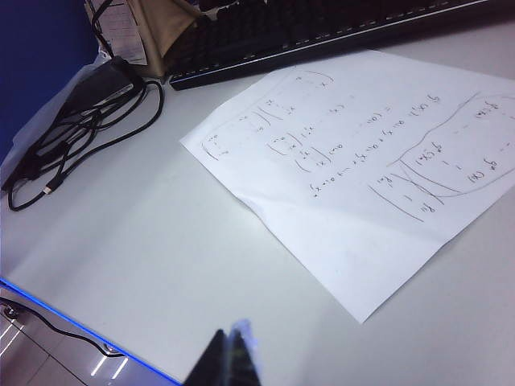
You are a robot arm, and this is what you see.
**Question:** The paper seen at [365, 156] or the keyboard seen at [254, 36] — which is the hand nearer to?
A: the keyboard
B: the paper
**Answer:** B

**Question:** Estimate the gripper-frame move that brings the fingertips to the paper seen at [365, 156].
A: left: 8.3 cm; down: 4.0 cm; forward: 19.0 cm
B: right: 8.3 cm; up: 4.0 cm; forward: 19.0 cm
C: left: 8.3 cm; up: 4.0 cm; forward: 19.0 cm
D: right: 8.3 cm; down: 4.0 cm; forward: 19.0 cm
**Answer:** D

